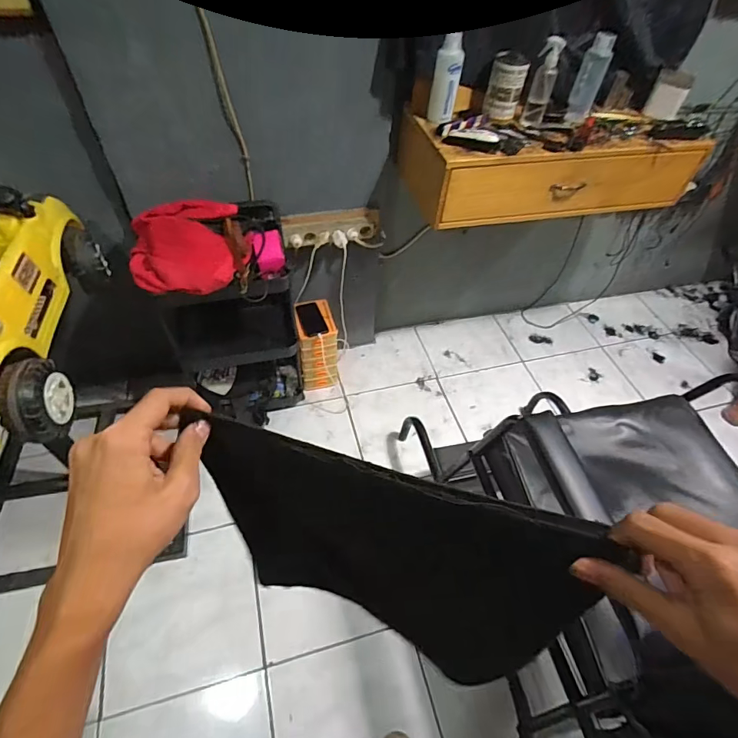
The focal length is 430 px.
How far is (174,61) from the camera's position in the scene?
0.929 meters

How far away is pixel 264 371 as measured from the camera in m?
1.519

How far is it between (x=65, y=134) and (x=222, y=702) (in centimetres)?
143.5

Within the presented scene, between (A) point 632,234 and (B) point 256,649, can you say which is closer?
(B) point 256,649

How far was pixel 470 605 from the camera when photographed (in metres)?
0.454

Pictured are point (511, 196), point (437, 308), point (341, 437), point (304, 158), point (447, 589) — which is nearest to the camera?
point (447, 589)

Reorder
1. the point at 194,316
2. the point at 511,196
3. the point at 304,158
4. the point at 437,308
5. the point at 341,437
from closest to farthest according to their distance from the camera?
1. the point at 511,196
2. the point at 304,158
3. the point at 194,316
4. the point at 341,437
5. the point at 437,308

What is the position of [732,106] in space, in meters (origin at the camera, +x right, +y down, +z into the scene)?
(1.234, -0.892, 1.462)

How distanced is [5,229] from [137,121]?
374 millimetres

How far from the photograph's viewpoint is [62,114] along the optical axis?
3.279 ft

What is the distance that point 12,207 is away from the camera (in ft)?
2.955

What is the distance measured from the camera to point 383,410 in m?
1.636

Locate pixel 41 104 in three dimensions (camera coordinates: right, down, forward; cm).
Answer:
(-74.3, -60.0, 97.6)

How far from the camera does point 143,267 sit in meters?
1.069

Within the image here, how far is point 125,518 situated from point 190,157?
1094 mm

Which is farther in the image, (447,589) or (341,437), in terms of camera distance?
(341,437)

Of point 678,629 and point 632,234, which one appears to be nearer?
point 678,629

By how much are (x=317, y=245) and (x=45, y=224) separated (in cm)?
67.8

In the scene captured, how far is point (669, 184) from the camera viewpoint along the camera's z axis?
3.969ft

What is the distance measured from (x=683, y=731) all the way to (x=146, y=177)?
1.448 meters

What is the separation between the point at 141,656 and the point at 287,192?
1359 millimetres

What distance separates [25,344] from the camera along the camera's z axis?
806mm

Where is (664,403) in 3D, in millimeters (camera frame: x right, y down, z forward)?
(667, 77, 972)
